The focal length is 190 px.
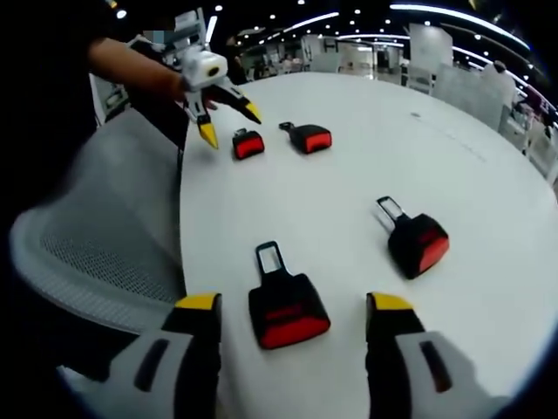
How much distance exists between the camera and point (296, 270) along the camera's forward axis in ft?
0.49

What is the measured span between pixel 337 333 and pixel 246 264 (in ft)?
0.32

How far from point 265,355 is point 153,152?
0.39 metres

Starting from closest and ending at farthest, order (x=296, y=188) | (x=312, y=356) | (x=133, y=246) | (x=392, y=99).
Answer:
1. (x=312, y=356)
2. (x=133, y=246)
3. (x=296, y=188)
4. (x=392, y=99)

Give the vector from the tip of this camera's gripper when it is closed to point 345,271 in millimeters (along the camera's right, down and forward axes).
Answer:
(45, -15, 16)

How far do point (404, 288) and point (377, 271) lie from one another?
29mm

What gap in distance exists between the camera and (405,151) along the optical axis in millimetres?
250

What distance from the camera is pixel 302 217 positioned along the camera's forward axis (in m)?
0.19

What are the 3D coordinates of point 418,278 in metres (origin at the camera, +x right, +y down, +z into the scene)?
(0.114, 0.055, 0.121)

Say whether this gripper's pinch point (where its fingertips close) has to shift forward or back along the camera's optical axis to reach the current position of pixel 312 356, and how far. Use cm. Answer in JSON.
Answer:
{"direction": "back", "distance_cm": 2.5}

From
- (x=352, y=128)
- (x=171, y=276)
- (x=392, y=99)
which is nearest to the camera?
(x=171, y=276)

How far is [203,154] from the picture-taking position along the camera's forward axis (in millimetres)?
341

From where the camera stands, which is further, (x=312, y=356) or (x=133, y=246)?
(x=133, y=246)

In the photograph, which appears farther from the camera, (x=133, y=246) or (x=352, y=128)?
(x=352, y=128)

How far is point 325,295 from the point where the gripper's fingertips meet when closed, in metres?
0.03

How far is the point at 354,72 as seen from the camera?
4.11m

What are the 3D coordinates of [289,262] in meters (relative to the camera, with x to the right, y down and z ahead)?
(0.003, 0.041, 0.156)

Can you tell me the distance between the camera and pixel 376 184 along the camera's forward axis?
0.673ft

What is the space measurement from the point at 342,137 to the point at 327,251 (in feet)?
0.76

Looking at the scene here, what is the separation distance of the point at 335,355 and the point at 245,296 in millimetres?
86

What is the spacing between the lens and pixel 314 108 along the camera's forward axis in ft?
1.45

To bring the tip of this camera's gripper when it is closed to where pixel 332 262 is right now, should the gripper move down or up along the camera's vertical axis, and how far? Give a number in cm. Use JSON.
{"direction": "up", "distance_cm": 2.1}

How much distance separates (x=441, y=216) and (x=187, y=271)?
0.28 metres

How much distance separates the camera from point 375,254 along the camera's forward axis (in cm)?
14.6

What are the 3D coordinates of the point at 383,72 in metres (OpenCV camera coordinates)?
(2.898, -4.211, 3.689)

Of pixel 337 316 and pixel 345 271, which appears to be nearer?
pixel 337 316

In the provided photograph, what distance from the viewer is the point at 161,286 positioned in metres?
0.14
